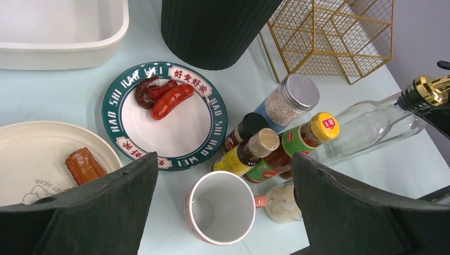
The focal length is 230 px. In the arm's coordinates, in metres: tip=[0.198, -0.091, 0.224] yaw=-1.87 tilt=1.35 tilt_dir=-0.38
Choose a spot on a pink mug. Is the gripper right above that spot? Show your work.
Pink mug: at (220, 207)
Going straight down, the gripper lands at: (173, 204)
Error right in the picture ≈ 0.063 m
Error up in the picture ≈ -0.006 m
Picture right, in the arm's axes = (cos(yaw), sin(yaw)) = (cos(-1.87), sin(-1.87)) = (-0.295, -0.956)
Picture up, in the arm's axes = (-sin(yaw), cos(yaw)) = (0.956, -0.295)
Move = error right * picture right + error up * picture up = 0.063 * (-0.295, -0.956) + (-0.006) * (0.956, -0.295) = (-0.024, -0.058) m
Goal = tip + move = (0.198, -0.091) + (-0.024, -0.058) = (0.174, -0.149) m
Distance to move = sqrt((-0.024)^2 + (-0.058)^2) = 0.063 m
Lined up (within 0.02 m)? 0.063 >= 0.02, so no
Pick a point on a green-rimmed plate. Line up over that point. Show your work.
Green-rimmed plate: at (113, 114)
Going straight down, the gripper lands at: (173, 204)
Error right in the picture ≈ -0.104 m
Error up in the picture ≈ 0.124 m
Picture right, in the arm's axes = (cos(yaw), sin(yaw)) = (cos(-1.87), sin(-1.87)) = (-0.295, -0.956)
Picture up, in the arm's axes = (-sin(yaw), cos(yaw)) = (0.956, -0.295)
Move = error right * picture right + error up * picture up = -0.104 * (-0.295, -0.956) + 0.124 * (0.956, -0.295) = (0.149, 0.063) m
Goal = tip + move = (0.198, -0.091) + (0.149, 0.063) = (0.347, -0.028) m
Distance to move = sqrt(0.149^2 + 0.063^2) = 0.162 m
Lined up before the move (within 0.02 m)? 0.162 >= 0.02, so no
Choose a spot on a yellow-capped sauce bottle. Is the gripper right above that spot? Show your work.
Yellow-capped sauce bottle: at (323, 126)
Going straight down, the gripper lands at: (173, 204)
Error right in the picture ≈ 0.127 m
Error up in the picture ≈ 0.061 m
Picture right, in the arm's axes = (cos(yaw), sin(yaw)) = (cos(-1.87), sin(-1.87)) = (-0.295, -0.956)
Picture up, in the arm's axes = (-sin(yaw), cos(yaw)) = (0.956, -0.295)
Move = error right * picture right + error up * picture up = 0.127 * (-0.295, -0.956) + 0.061 * (0.956, -0.295) = (0.021, -0.139) m
Goal = tip + move = (0.198, -0.091) + (0.021, -0.139) = (0.219, -0.230) m
Distance to move = sqrt(0.021^2 + (-0.139)^2) = 0.141 m
Lined up (within 0.02 m)? 0.141 >= 0.02, so no
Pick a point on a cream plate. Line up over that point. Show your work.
Cream plate: at (32, 153)
Going straight down, the gripper lands at: (173, 204)
Error right in the picture ≈ -0.188 m
Error up in the picture ≈ 0.052 m
Picture right, in the arm's axes = (cos(yaw), sin(yaw)) = (cos(-1.87), sin(-1.87)) = (-0.295, -0.956)
Picture up, in the arm's axes = (-sin(yaw), cos(yaw)) = (0.956, -0.295)
Move = error right * picture right + error up * picture up = -0.188 * (-0.295, -0.956) + 0.052 * (0.956, -0.295) = (0.105, 0.164) m
Goal = tip + move = (0.198, -0.091) + (0.105, 0.164) = (0.303, 0.073) m
Distance to move = sqrt(0.105^2 + 0.164^2) = 0.195 m
Lined up before the move (within 0.02 m)? 0.195 >= 0.02, so no
